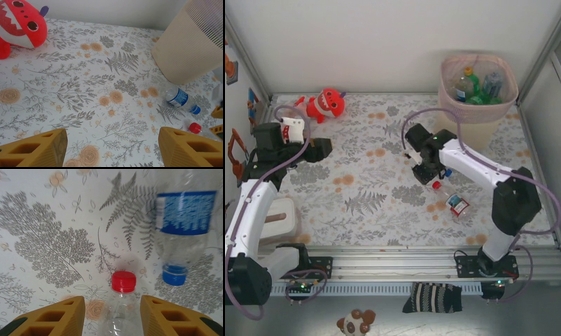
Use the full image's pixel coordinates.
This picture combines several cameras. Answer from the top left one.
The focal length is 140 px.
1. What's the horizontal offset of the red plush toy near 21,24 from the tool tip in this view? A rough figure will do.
left by 21 cm
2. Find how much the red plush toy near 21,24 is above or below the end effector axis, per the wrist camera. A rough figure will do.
up by 6 cm
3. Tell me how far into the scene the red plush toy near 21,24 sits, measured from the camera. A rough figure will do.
about 31 cm
